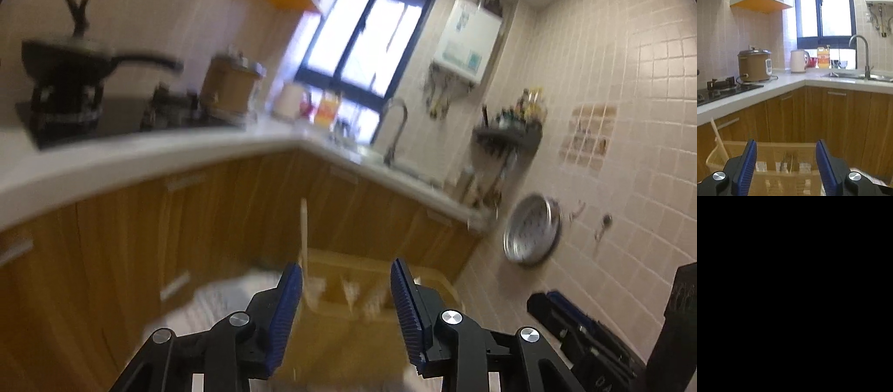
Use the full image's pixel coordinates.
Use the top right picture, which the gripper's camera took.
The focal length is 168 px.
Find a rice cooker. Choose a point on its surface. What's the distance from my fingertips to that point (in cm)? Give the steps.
Where the fingertips would meet: pixel (788, 150), depth ≈ 12.9 cm
Rice cooker: pixel (755, 65), depth ≈ 120.7 cm
Forward = object depth - fingertip depth = 120.7 - 12.9 = 107.8 cm
Right of the fingertips ≈ -23.7 cm
Down from the fingertips ≈ -33.2 cm
Total distance = √(forward² + right² + down²) = √(107.8² + (-23.7)² + (-33.2)²) = 115.3 cm
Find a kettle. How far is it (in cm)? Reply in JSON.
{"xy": [799, 61], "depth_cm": 166.7}
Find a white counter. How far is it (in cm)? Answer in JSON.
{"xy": [788, 82], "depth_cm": 116.5}
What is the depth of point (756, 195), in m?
0.24
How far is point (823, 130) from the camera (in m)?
1.34
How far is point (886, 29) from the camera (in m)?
1.29
